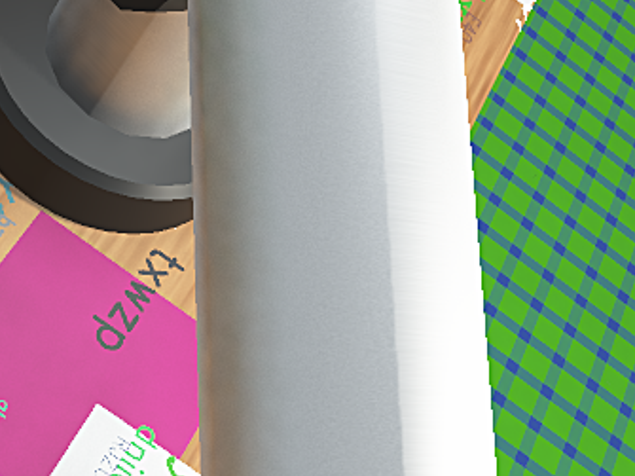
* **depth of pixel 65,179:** 55.0 cm.
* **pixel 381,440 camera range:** 31.9 cm.
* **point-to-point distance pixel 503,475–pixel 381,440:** 145.6 cm.
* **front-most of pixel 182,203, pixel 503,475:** Pixel 182,203.
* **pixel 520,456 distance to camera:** 176.7 cm.
